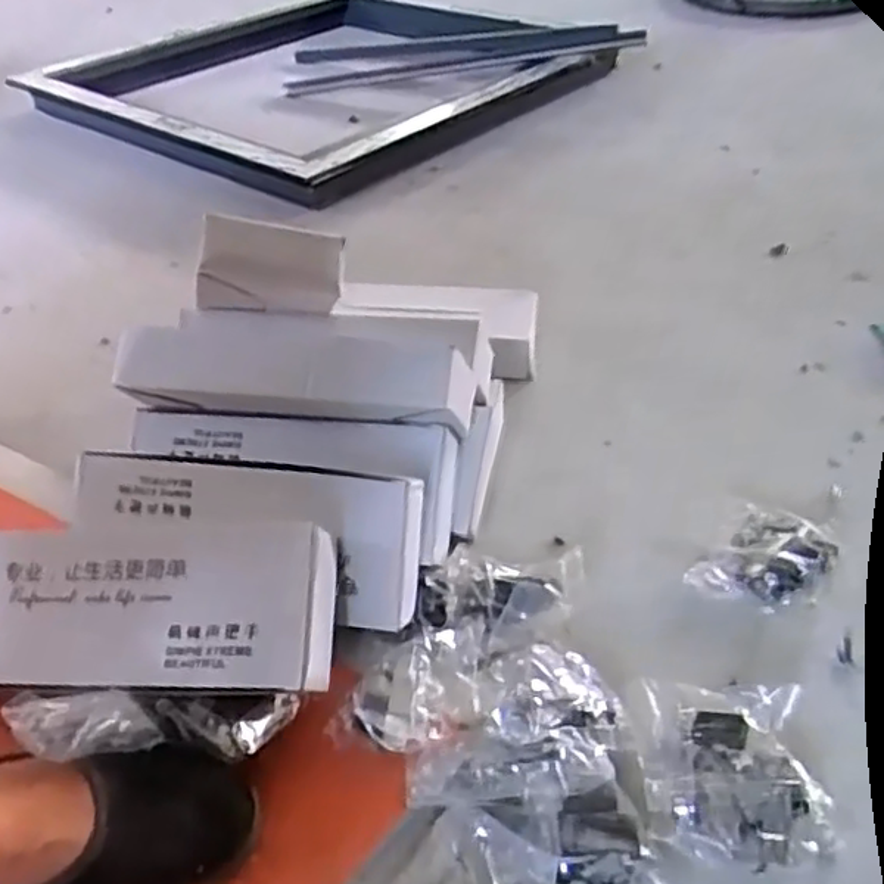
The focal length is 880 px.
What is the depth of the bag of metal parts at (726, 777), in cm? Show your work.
Opposite edges: (645, 800), (831, 800)
Physical span ≈ 10.0 cm
Span in pixels = 831 − 645 = 186 px
Distance = focal length × physical span ÷ span in pixels = 880 × 10.0 ÷ 186 = 47.3 cm
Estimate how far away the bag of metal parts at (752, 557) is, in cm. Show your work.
Opposite edges: (697, 560), (816, 591)
Physical span ≈ 8.2 cm
Span in pixels = √((816 − 697)² + (591 − 560)²) = 123 px
Distance = focal length × physical span ÷ span in pixels = 880 × 8.2 ÷ 123 = 58.7 cm
